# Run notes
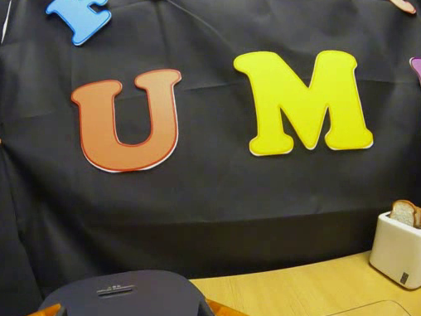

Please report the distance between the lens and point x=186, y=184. 63.5 centimeters
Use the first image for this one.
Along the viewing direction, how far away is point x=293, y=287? 54.3 centimeters
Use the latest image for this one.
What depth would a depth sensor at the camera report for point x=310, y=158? 62.2 centimeters
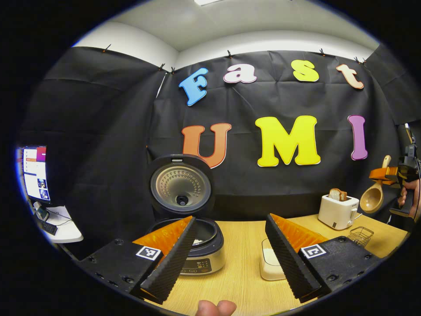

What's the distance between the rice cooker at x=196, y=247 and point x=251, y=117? 70.7 centimeters
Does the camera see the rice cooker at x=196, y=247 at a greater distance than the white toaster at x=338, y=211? No
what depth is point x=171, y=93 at 97.3 centimeters
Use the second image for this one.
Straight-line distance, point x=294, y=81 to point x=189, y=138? 76.4 centimeters
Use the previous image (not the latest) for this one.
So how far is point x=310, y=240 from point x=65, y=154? 72.6 centimeters
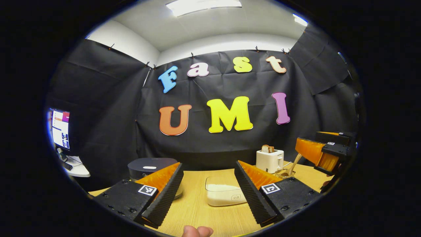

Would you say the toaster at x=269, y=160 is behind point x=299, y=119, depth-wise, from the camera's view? No
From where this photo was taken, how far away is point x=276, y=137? 66.7 centimeters
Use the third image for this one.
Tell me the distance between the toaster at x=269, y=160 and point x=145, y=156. 103.2 centimeters
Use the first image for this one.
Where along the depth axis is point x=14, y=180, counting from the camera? 63.9 centimeters
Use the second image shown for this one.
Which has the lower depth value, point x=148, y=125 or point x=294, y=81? Point x=294, y=81
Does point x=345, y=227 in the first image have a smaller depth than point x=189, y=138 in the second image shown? Yes
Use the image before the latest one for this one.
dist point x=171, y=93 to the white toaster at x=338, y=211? 133.7 centimeters
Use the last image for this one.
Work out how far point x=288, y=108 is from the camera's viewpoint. 66.4 centimeters
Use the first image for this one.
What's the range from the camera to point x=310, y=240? 64.7 centimeters
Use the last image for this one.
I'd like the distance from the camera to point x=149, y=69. 104.9 centimeters
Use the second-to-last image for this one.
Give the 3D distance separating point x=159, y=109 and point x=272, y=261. 116.3 centimeters
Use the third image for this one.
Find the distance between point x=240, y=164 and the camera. 12.7 centimeters
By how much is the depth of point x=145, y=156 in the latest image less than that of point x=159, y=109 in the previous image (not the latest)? 13.7 centimeters
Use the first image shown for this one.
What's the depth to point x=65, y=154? 64.9 centimeters
